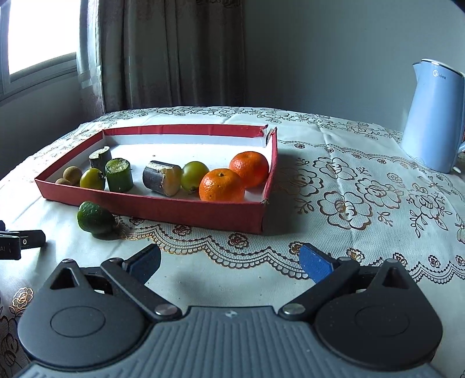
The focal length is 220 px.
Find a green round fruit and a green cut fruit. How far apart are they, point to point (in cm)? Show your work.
Green round fruit: at (194, 171), depth ~ 22.7 cm
Green cut fruit: at (96, 219), depth ~ 17.5 cm
Difference across the image ~ 10.0 cm
Depth difference = 22.7 - 17.5 = 5.2 cm
Distance = sqrt(difference across the image**2 + depth difference**2) = sqrt(10.0**2 + 5.2**2) = 11.3 cm
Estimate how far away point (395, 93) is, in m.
0.726
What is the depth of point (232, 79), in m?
1.162
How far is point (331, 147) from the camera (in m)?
0.347
